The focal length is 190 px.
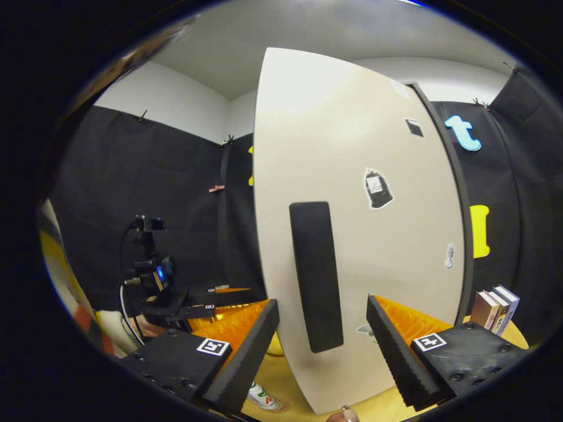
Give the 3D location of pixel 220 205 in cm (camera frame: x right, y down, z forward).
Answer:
(-38.7, -4.0, 113.7)

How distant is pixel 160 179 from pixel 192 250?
1.524ft

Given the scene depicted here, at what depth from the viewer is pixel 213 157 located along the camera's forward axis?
3.824 ft

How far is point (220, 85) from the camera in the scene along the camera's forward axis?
1.454 metres

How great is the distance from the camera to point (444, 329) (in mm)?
51

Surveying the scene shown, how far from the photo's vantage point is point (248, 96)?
152.5 cm

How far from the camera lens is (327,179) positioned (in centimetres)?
16.8

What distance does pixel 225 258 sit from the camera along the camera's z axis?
1.068 m

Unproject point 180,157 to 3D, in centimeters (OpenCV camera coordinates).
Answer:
(-61.1, -35.1, 96.6)

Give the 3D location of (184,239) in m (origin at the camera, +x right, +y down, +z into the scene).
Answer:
(-0.531, 0.165, 0.911)

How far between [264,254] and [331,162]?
11.5 centimetres

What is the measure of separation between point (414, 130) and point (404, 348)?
1.033 ft

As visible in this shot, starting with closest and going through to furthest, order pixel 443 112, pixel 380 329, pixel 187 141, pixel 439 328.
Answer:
pixel 439 328
pixel 380 329
pixel 443 112
pixel 187 141

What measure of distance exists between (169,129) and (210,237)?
78.5 cm

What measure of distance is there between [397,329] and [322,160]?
0.168 meters

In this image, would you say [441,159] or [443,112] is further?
[443,112]

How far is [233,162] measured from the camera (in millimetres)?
1161

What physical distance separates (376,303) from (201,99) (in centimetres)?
195.7

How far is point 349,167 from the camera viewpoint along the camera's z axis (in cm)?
17.5

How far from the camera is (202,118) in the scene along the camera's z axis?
4.443 feet

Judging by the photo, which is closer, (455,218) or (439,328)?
(439,328)

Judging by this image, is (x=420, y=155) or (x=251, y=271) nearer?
(x=420, y=155)

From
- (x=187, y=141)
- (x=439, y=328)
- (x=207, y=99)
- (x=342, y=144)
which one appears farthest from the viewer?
(x=207, y=99)
